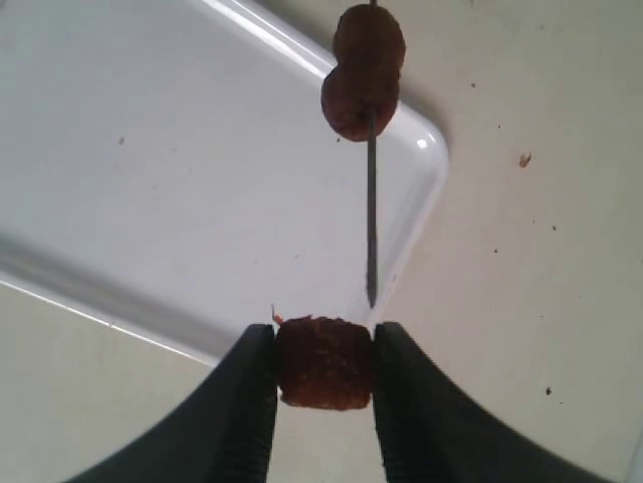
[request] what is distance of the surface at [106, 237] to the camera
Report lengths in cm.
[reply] 27.3 centimetres
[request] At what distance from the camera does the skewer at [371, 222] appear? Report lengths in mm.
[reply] 320 millimetres
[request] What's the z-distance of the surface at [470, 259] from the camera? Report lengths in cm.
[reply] 34.7 centimetres
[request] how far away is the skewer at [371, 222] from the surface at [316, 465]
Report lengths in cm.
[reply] 15.9 centimetres
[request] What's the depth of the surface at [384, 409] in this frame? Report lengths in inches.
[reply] 4.1 inches
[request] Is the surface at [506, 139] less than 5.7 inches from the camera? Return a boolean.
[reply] false
